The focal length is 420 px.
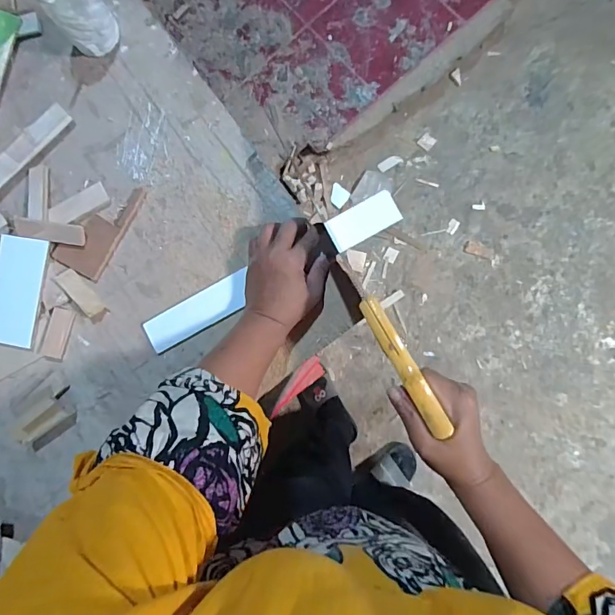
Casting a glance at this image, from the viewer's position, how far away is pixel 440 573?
0.389m

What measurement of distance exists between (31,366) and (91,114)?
33.6 centimetres

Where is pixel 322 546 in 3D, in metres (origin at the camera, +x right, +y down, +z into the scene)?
(0.012, 0.220, 0.404)

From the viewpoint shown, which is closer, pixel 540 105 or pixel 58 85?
pixel 58 85

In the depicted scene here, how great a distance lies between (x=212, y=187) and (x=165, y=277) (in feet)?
0.425

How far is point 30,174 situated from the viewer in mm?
520

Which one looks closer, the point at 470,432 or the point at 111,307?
the point at 470,432

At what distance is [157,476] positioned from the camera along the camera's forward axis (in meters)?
0.292

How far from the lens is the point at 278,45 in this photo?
3.607 ft

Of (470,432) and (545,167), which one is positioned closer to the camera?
(470,432)

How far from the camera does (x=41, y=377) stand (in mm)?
509

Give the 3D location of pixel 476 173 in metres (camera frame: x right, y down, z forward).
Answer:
(0.466, -0.378, 1.156)

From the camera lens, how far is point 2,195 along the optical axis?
0.513 m

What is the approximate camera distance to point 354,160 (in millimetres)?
1204

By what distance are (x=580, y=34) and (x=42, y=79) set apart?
1.349 metres

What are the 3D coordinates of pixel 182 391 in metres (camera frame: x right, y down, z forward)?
(-0.109, 0.071, 0.361)

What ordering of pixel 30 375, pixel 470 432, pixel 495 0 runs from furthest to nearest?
pixel 495 0 → pixel 30 375 → pixel 470 432

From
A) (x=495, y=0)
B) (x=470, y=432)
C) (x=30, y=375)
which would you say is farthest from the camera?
(x=495, y=0)

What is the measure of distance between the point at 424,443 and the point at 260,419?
150mm

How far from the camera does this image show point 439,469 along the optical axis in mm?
394

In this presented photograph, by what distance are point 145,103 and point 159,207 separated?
14.3 cm

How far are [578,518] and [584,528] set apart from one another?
25 mm

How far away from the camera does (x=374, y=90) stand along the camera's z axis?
1078mm
